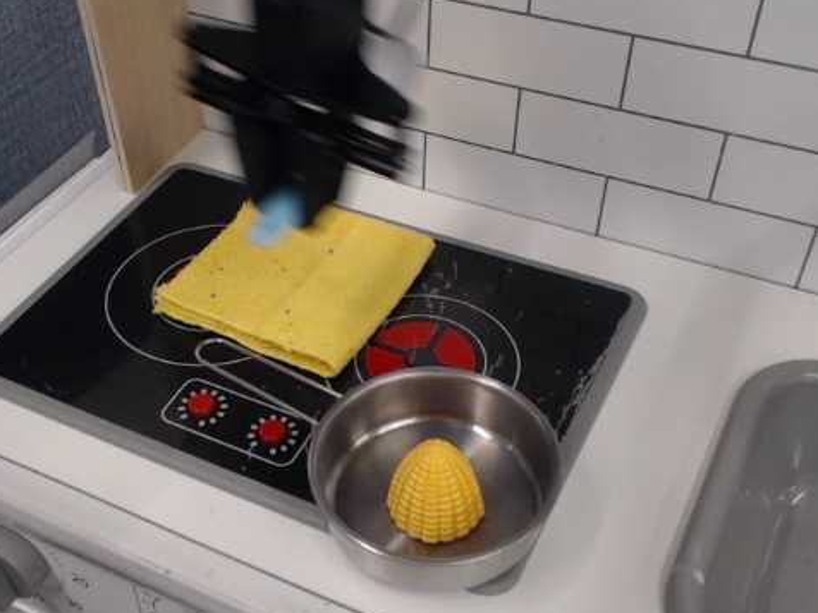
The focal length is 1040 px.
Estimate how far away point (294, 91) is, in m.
0.394
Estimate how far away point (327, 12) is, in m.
0.377
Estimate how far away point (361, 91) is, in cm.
39.6
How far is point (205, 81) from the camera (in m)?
0.425
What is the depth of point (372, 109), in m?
0.390
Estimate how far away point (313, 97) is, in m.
0.393
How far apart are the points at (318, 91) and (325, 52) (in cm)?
1.5
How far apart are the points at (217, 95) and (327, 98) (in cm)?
5.8
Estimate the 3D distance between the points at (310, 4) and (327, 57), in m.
0.030
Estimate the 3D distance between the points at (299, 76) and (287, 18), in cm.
2.3
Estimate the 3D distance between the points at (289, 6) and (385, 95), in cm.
5.0
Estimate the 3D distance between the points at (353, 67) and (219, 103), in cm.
6.0
